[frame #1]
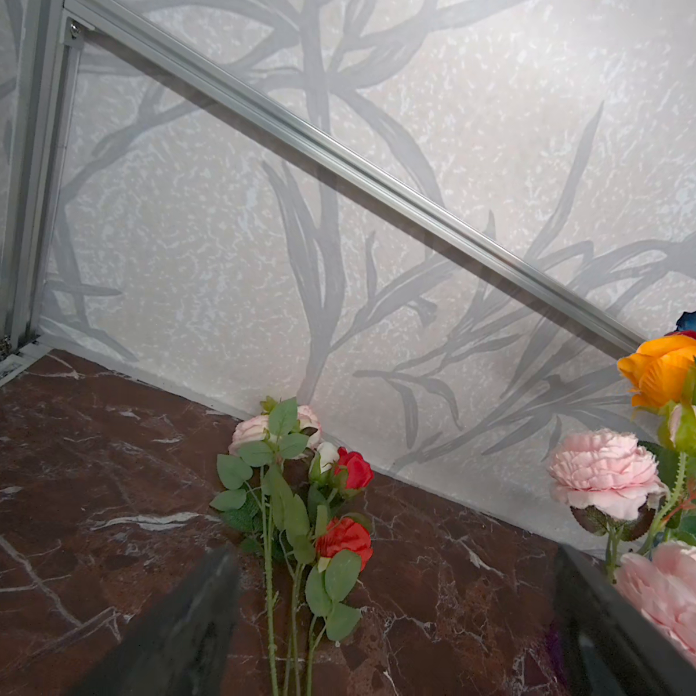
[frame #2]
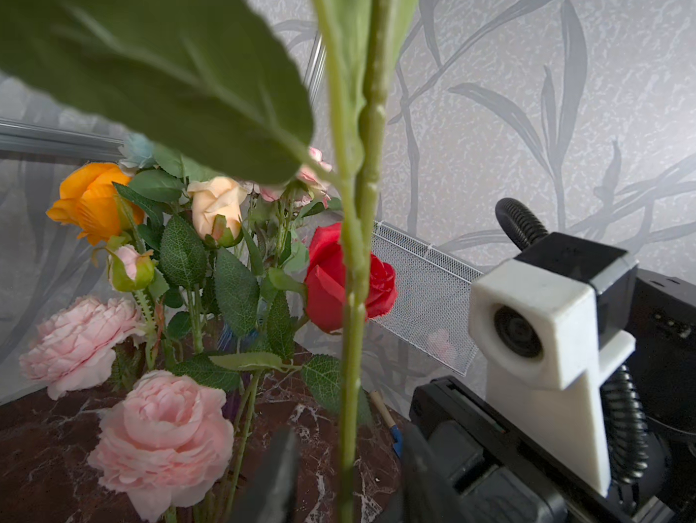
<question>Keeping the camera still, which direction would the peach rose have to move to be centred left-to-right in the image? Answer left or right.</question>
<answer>right</answer>
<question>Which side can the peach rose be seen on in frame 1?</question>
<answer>right</answer>
